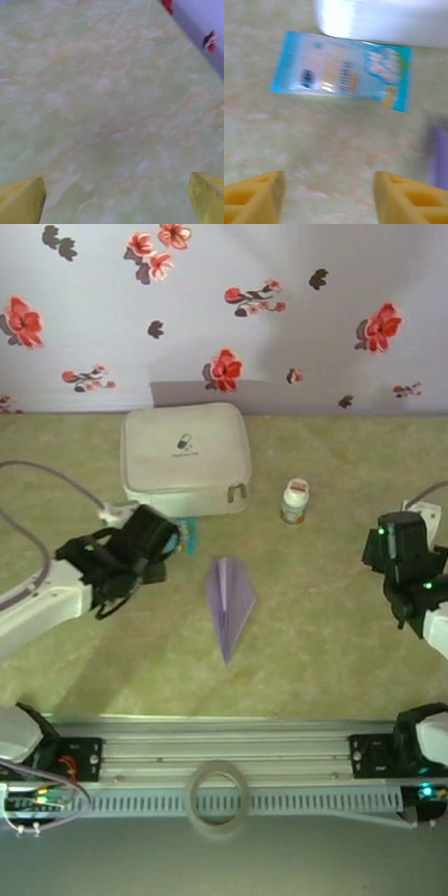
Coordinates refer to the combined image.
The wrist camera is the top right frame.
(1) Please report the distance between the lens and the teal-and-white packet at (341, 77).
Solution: 231 mm
